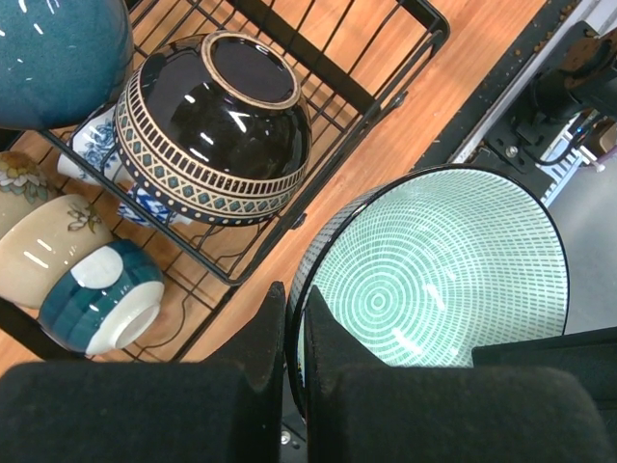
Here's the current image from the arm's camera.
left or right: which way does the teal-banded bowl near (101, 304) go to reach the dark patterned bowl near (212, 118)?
right
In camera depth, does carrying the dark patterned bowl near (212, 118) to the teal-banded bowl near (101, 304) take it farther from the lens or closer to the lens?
farther
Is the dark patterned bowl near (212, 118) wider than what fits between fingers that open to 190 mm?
no
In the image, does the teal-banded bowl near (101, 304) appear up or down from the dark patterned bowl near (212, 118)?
down
